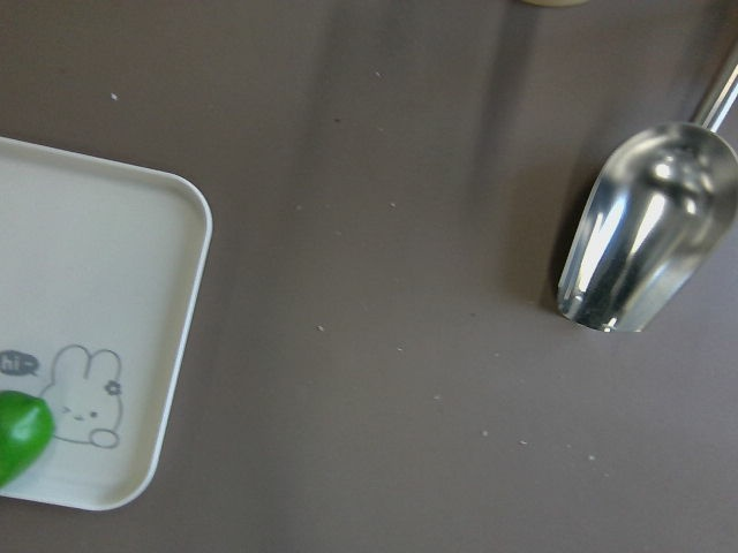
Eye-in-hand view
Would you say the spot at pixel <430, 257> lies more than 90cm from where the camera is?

no

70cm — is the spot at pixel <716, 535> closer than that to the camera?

yes

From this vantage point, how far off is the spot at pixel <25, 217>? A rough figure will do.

35cm

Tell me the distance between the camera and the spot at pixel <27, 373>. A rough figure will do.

34cm

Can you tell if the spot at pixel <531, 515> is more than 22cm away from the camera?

yes

